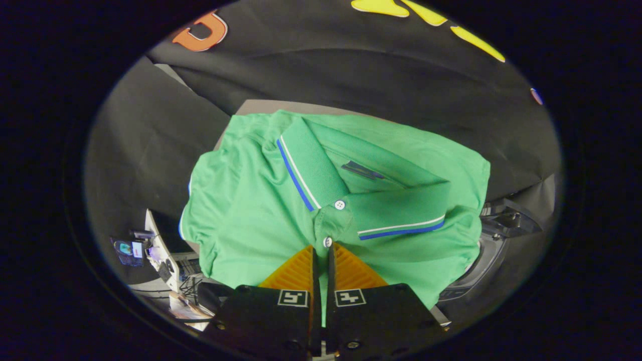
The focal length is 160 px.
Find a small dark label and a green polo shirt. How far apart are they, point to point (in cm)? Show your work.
Small dark label: at (361, 170), depth ~ 15.2 cm
Green polo shirt: at (261, 210), depth ~ 16.4 cm
Gap across the image ~ 11.5 cm
Depth gap = 16.4 - 15.2 = 1.2 cm
Total distance = sqrt(gap across the image**2 + depth gap**2) = sqrt(11.5**2 + 1.2**2) = 11.6 cm
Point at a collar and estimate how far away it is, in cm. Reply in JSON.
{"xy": [310, 165], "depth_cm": 15.4}
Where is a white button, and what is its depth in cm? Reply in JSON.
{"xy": [327, 242], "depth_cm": 14.0}
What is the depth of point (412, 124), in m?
0.639
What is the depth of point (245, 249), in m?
0.152
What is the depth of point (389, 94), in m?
0.474
